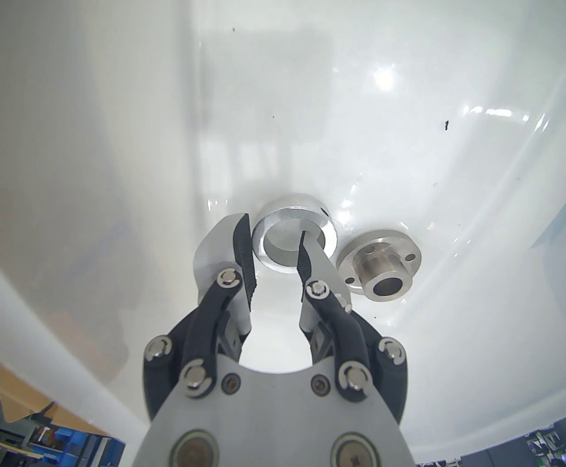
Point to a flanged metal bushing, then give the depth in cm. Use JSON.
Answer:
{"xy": [380, 266], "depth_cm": 13.1}

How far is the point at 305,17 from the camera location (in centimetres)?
7.8

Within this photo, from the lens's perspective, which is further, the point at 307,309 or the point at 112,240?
the point at 112,240

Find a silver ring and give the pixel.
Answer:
[309,212]

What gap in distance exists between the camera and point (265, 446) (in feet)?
0.151

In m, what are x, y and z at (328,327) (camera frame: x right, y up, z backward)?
(0.019, -0.032, -0.074)

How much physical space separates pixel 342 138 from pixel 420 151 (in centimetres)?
4.3

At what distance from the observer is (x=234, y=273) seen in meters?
0.090

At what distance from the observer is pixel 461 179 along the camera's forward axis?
11.7cm

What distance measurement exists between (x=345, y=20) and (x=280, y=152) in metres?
0.059

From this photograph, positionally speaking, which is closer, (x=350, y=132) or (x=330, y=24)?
(x=330, y=24)

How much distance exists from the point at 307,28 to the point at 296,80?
0.019 meters

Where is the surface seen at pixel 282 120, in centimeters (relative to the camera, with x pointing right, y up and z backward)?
(0.3, 5.6, -10.1)

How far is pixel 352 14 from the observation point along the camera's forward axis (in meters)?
0.077

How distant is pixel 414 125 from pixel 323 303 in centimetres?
9.7

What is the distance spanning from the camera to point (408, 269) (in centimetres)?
13.7

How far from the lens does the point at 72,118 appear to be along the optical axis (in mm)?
88

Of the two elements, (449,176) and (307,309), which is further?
(449,176)

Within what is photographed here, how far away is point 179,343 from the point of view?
0.242 ft
